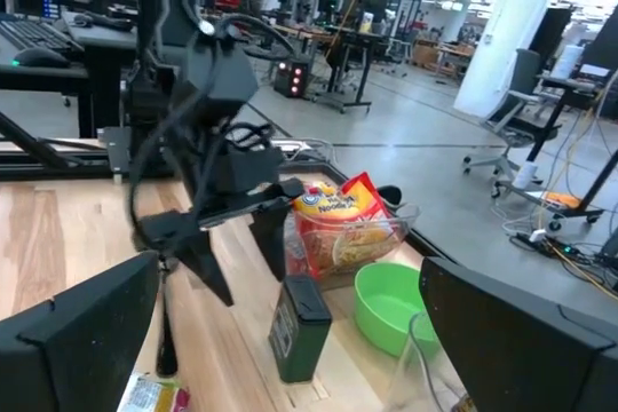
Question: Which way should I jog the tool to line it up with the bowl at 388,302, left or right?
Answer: Right

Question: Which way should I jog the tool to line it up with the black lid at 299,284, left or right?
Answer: Right

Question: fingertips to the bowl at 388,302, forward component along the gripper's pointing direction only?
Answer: 29.0 centimeters

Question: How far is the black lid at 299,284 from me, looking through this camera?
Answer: 33.8 centimeters

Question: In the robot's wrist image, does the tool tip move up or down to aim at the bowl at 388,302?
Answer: Down

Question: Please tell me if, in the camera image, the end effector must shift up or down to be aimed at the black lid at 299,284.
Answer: Down

